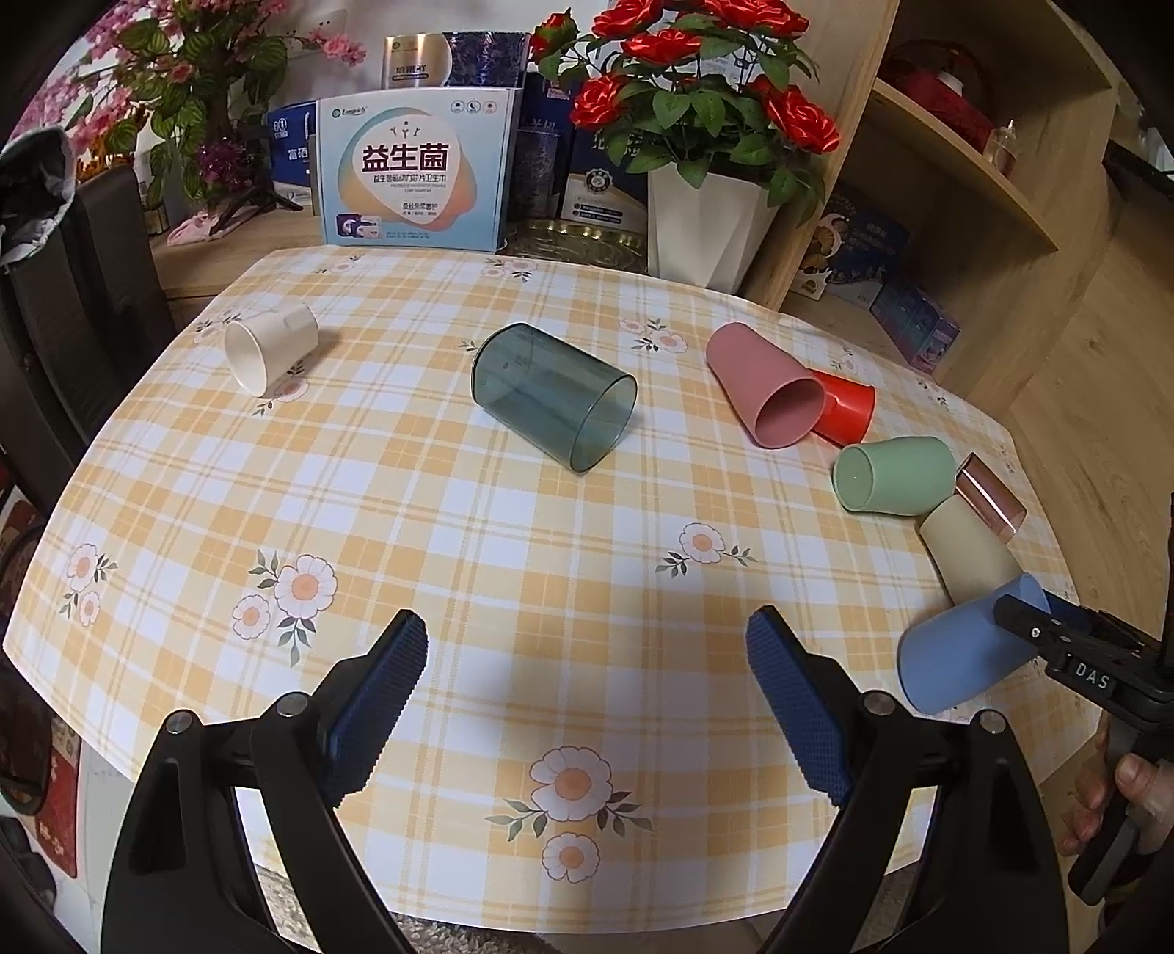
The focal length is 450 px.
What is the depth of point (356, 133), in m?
0.40
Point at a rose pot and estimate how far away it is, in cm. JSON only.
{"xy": [706, 233], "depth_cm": 44.5}
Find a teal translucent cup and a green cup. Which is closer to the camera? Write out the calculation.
Teal translucent cup: at (552, 392), depth ≈ 26.1 cm
Green cup: at (902, 475), depth ≈ 29.4 cm
Depths: 26.1 < 29.4
Closer to the camera: teal translucent cup
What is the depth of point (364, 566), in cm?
22.9
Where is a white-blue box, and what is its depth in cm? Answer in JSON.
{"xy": [413, 166], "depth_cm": 44.8}
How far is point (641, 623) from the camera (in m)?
0.24
